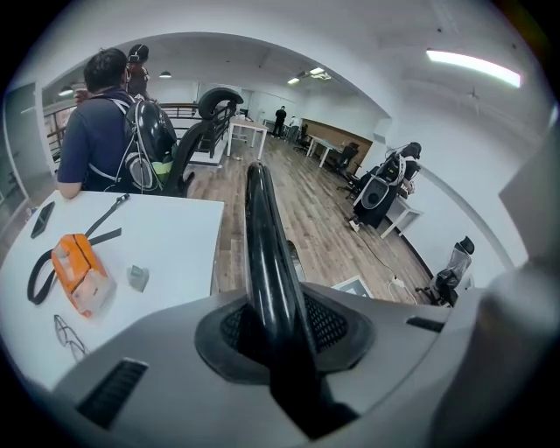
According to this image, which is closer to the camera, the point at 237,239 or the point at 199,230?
the point at 199,230

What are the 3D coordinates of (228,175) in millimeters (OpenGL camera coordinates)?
(-827, 706, -1989)

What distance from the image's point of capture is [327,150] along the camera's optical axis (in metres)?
3.686

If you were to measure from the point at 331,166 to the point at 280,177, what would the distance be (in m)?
2.551

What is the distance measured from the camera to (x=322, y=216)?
6.195ft

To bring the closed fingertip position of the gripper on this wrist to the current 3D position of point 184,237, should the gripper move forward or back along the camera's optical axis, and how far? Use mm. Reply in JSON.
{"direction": "forward", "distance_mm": 138}

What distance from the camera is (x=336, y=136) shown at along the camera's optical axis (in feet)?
12.783

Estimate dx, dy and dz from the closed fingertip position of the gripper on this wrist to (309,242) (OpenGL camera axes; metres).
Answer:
(0.315, -0.210, -1.315)

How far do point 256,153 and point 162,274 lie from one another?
3.514 metres

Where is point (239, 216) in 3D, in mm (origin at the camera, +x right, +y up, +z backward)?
(-447, 28, -1404)

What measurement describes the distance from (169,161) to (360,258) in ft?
6.371

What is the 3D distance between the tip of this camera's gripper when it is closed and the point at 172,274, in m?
0.222

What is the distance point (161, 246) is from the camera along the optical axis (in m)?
0.215

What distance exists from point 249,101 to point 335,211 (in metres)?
5.895

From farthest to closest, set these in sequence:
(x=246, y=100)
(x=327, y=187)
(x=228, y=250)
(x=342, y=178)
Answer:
1. (x=246, y=100)
2. (x=342, y=178)
3. (x=327, y=187)
4. (x=228, y=250)

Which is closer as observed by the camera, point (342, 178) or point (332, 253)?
point (332, 253)

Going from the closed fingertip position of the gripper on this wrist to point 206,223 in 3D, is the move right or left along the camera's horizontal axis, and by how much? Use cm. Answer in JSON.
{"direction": "left", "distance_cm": 18.5}

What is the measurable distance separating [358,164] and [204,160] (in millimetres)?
3289

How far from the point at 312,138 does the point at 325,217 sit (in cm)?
383.8

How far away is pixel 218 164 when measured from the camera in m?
2.075

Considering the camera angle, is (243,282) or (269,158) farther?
(269,158)

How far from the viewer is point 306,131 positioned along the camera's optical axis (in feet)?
16.322

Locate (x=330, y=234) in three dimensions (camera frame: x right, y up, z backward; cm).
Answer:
(65.4, -19.5, -164.9)

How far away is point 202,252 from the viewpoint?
240 millimetres

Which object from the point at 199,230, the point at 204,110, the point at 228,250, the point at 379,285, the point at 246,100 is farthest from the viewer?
the point at 246,100

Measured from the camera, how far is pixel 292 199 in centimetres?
200.4

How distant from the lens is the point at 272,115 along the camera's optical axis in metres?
4.866
